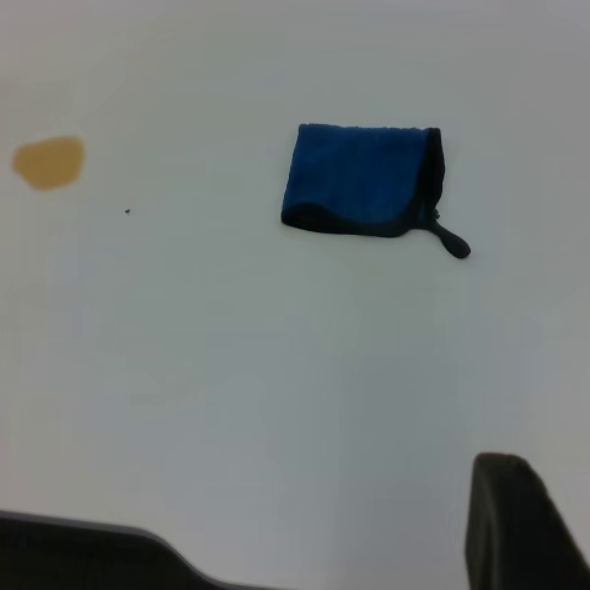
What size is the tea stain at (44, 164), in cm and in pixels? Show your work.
True span ≈ 5.5 cm
Opposite edges: (16, 172), (83, 155)
Span in pixels = √((83 − 16)² + (172 − 155)²) = 69 px
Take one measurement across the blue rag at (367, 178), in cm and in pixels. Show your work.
True span ≈ 12.5 cm
Opposite edges: (290, 164), (441, 192)
Span in pixels = √((441 − 290)² + (192 − 164)²) = 154 px
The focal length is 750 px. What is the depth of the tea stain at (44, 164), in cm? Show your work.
Distance from the camera = focal length × true span / span in pixels = 750 × 5.5 / 69 = 59.8 cm
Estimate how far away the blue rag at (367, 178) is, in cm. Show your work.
Distance from the camera = focal length × true span / span in pixels = 750 × 12.5 / 154 = 60.9 cm
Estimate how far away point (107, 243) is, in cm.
58.1
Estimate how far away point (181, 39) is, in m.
0.705
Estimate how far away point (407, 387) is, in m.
0.517
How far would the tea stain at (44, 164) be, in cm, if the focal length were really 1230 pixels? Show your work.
Distance from the camera = focal length × true span / span in pixels = 1230 × 5.5 / 69 = 98.0 cm
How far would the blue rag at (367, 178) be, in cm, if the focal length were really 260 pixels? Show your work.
Distance from the camera = focal length × true span / span in pixels = 260 × 12.5 / 154 = 21.1 cm
